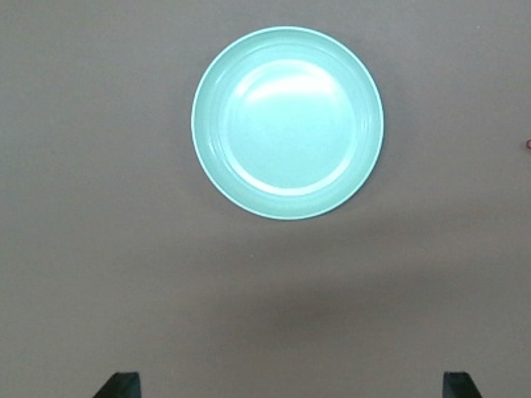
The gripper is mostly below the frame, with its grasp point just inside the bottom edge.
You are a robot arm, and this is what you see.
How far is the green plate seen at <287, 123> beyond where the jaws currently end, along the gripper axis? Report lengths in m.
0.391 m
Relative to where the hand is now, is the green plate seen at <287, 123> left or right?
left
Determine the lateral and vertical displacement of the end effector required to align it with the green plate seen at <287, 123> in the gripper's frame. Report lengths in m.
left: 0.031 m / up: 0.100 m
